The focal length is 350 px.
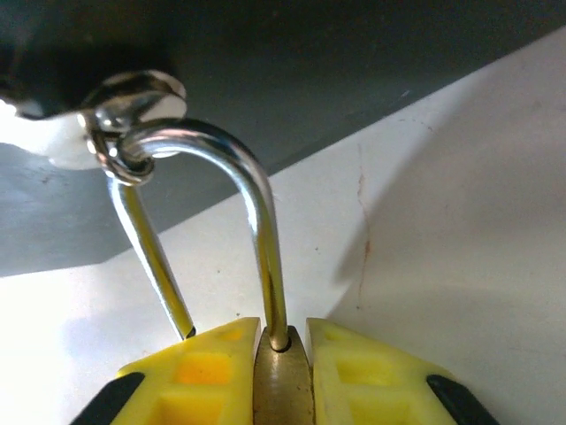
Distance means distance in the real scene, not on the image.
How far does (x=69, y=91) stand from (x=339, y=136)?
0.06 meters

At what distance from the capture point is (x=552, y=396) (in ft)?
0.22

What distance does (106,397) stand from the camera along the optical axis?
0.187 ft

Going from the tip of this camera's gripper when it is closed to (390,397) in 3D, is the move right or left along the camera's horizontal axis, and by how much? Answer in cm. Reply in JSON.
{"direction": "right", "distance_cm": 1.7}

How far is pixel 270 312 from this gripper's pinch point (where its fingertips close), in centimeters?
2.2

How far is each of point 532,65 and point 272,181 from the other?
0.215ft

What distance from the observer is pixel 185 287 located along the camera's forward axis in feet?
0.41

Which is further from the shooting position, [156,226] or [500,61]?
[156,226]

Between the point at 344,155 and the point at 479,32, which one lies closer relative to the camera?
the point at 479,32

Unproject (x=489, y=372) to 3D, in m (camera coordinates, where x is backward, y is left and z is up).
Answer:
(-0.072, -0.044, -0.034)

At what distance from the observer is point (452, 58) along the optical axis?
0.07 meters

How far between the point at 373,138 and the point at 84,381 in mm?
173

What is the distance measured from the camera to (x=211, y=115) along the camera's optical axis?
2.50 inches

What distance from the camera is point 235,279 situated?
11.1 cm

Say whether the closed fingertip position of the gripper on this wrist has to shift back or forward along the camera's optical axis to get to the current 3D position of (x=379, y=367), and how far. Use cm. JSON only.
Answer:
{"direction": "back", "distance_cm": 2.2}

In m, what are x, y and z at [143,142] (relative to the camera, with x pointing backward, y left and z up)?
(-0.051, 0.020, 0.010)

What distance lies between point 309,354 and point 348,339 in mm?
11

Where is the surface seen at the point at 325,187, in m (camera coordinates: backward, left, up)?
(-0.093, -0.012, 0.006)

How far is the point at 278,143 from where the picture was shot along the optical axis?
8.2 centimetres

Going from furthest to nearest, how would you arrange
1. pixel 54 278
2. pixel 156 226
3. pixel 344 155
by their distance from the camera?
pixel 54 278 → pixel 156 226 → pixel 344 155

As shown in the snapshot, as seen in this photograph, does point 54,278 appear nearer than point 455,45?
No

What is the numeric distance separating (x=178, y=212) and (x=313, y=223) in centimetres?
4.6

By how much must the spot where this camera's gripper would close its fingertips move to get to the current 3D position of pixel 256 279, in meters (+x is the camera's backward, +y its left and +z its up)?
(-0.012, 0.009, 0.013)

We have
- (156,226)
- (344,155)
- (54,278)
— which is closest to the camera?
(344,155)

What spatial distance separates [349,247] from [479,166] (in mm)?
35

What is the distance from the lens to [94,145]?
0.174ft

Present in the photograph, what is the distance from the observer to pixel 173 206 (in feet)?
0.35
